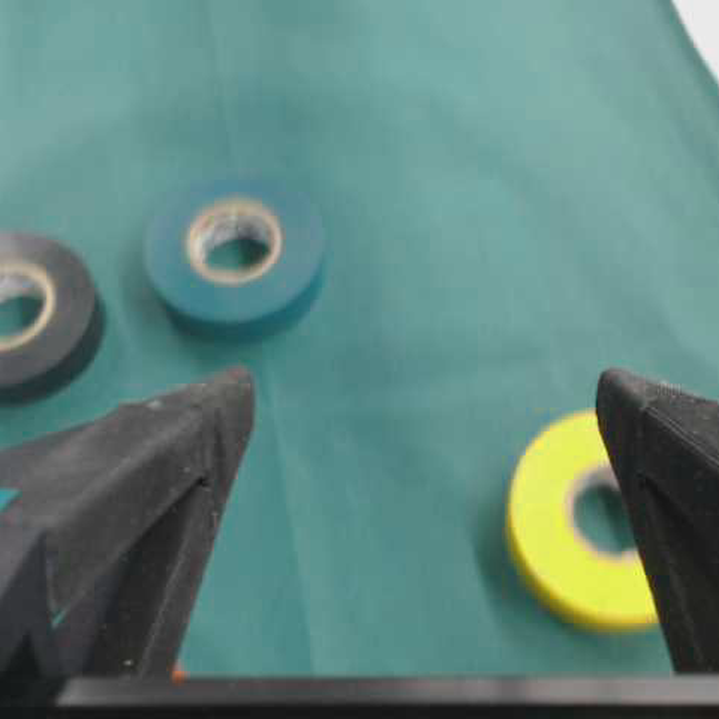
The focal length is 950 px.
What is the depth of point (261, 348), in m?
0.385
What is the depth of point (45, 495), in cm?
10.3
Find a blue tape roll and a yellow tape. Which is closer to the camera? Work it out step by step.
Blue tape roll: pixel (255, 300), depth ~ 37.6 cm
Yellow tape: pixel (595, 587), depth ~ 32.6 cm
Compare the depths: 32.6 < 37.6
Closer to the camera: yellow tape
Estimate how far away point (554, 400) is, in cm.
38.1
